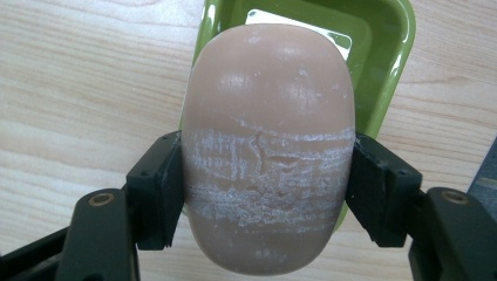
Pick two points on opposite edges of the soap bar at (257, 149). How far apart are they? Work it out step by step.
Physical size ~ 5.4 cm
Edges: (183, 149), (352, 149)
Size in pixels = 352 - 183 = 169 px
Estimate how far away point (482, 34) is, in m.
0.145
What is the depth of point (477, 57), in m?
0.148
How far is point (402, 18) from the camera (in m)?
0.109
